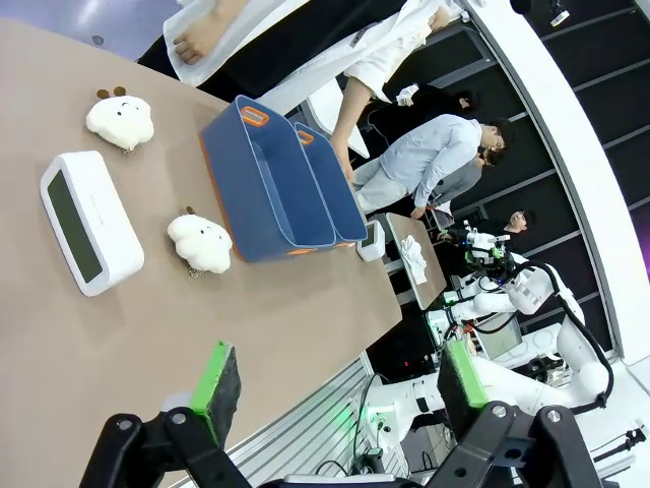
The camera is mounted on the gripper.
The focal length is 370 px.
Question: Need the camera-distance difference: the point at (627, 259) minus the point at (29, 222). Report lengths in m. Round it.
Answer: Approx. 3.1 meters

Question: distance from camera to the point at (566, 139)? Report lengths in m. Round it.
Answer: Approx. 3.7 meters

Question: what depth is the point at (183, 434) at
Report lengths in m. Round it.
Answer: Approx. 0.1 meters

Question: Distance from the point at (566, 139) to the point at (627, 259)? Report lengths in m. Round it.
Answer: Approx. 1.7 meters

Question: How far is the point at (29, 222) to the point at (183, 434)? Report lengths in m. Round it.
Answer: Approx. 0.3 meters

